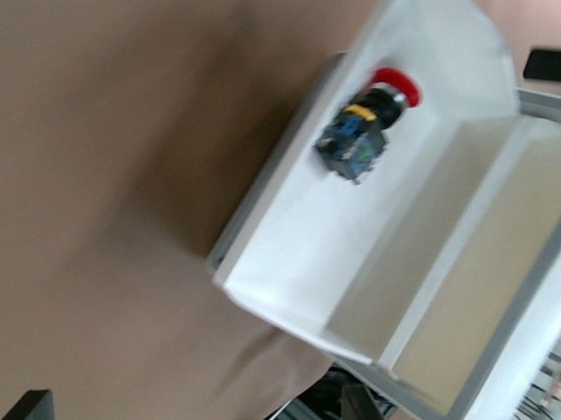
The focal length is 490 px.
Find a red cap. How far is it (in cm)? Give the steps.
Pixel: (388, 76)
Edges: (376, 71), (420, 98)
Span in pixels = √((420 - 376)² + (98 - 71)²) = 52 px
True span ≈ 3.8 cm
Distance = focal length · true span / span in pixels = 490 · 3.8 / 52 = 35.8 cm
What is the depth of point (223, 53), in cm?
43.4
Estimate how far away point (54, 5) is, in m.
0.320
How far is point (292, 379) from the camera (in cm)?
81.9
